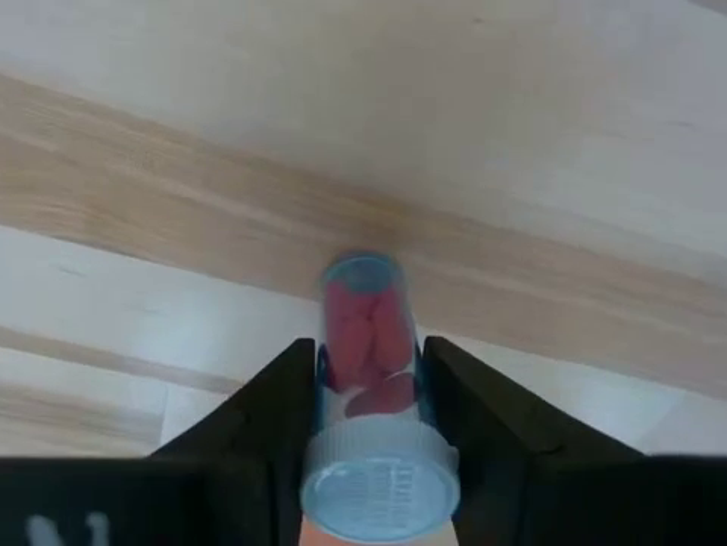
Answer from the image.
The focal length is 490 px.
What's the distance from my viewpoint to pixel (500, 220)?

Approximately 12.4 cm.

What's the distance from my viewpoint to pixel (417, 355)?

Approximately 10.3 cm.

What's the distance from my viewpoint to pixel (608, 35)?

Approximately 10.2 cm.

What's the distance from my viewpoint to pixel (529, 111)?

Approximately 11.0 cm.

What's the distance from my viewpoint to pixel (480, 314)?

Approximately 14.0 cm.

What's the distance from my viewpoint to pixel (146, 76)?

Approximately 10.0 cm.

